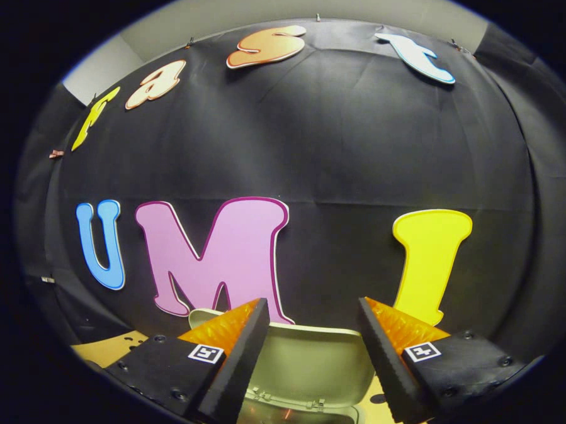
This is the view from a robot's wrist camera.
Input: depth of the surface at x=260, y=262
Output: 31.7 cm
Input: depth of the surface at x=284, y=133
Output: 31.6 cm
Input: depth of the surface at x=228, y=293
Output: 33.2 cm
Input: depth of the surface at x=245, y=272
Output: 32.3 cm
Input: depth of the surface at x=373, y=345
Output: 7.9 cm
Input: depth of the surface at x=364, y=168
Output: 28.5 cm
Input: So how far away from us is the surface at x=221, y=158 in this picture?
Output: 33.5 cm
Input: Please estimate how far the surface at x=373, y=345 lies from the surface at x=364, y=168.
Output: 27.2 cm
